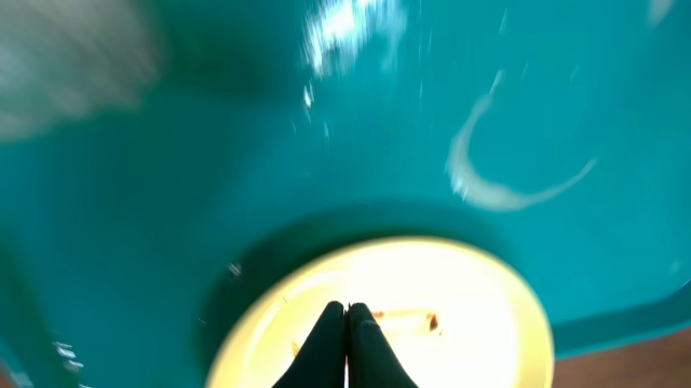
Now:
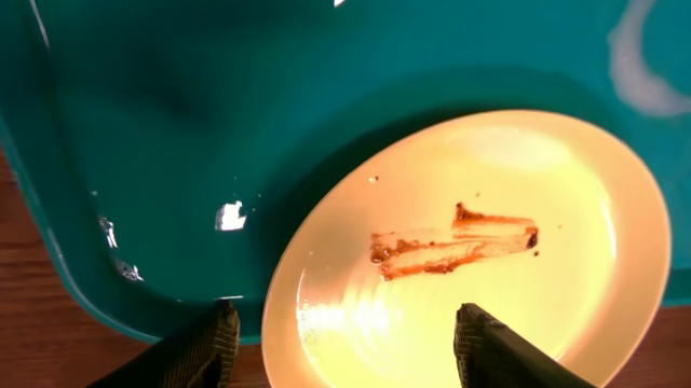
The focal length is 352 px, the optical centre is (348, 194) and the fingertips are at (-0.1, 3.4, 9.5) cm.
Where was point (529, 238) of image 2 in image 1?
[430, 322]
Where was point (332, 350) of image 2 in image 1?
out of view
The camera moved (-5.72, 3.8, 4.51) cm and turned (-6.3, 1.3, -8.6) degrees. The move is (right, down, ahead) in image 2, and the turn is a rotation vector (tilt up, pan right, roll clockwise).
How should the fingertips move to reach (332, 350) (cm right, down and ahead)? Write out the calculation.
Same point in image 1: out of view, so can't triangulate
Depth ≈ 17.2 cm
Right of the camera = (x − centre x) × depth ÷ focal length = (332 − 348) × 17.2 ÷ 352 = -0.8 cm
Down from the camera = (y − centre y) × depth ÷ focal length = (350 − 194) × 17.2 ÷ 352 = 7.6 cm
Offset = (right, down, depth) − fingertips = (-0.8, 7.6, 17.2) − (-0.1, 3.4, 9.5) = (-0.7, 4.2, 7.7) cm
Between the fingers? no
